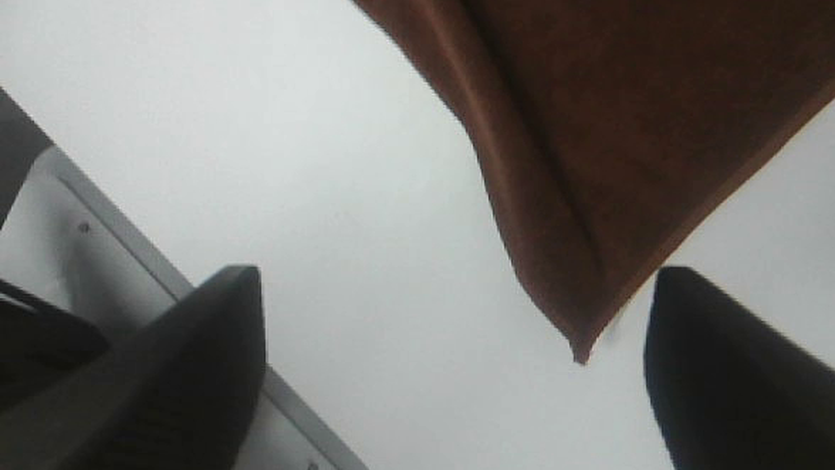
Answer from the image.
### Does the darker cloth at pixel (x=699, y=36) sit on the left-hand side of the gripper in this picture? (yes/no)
No

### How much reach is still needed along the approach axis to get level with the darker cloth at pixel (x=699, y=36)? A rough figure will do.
Something like 106 millimeters.

